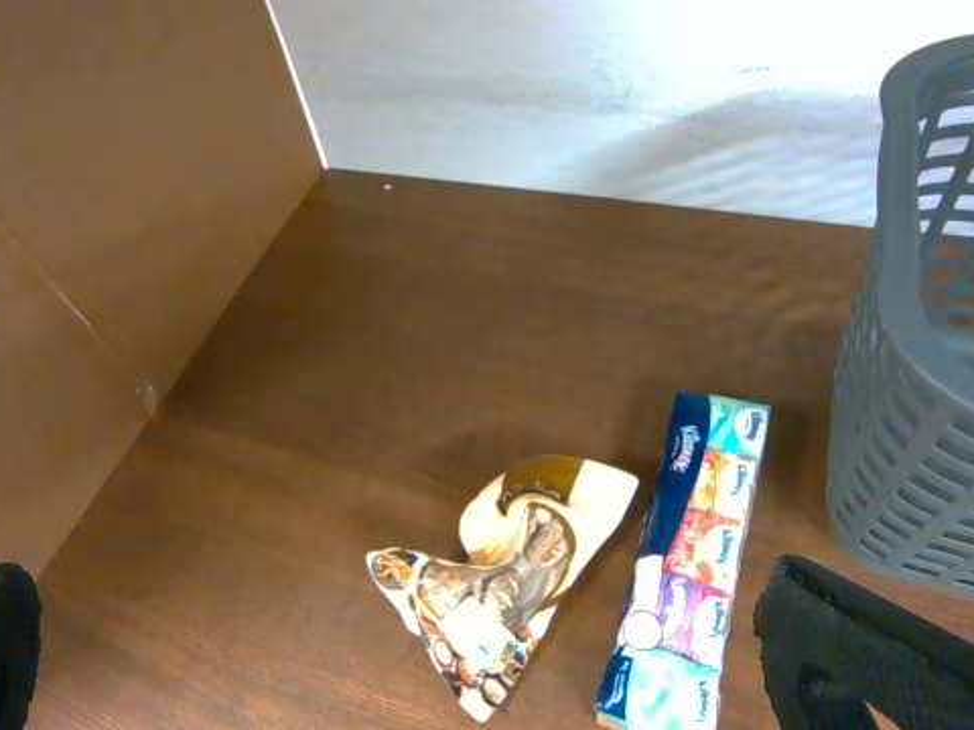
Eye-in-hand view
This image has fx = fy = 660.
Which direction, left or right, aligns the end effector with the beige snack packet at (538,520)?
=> right
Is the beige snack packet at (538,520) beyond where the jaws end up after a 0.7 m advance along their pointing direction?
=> No.
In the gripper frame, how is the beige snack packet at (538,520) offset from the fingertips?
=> Right: 0.086 m / down: 0.266 m / forward: 0.344 m.
